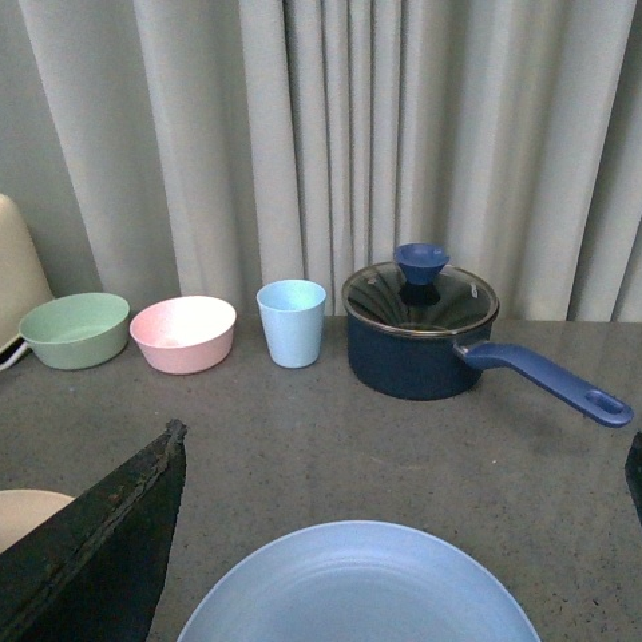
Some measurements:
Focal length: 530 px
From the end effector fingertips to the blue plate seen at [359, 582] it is 31.2 cm.
